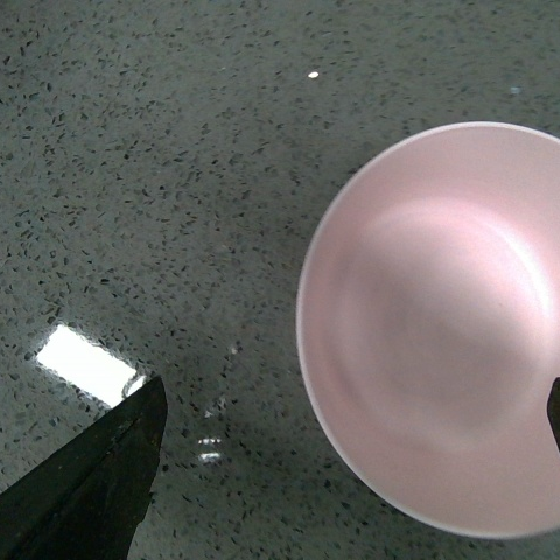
**Question:** Forward gap along the gripper's pointing direction between gripper tips and the bowl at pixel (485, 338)? Report lengths in inches. Return JSON.
**Answer:** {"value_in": 2.5}

**Question:** Is the bowl sitting left or right of the fingertips? Return JSON.
**Answer:** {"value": "right"}

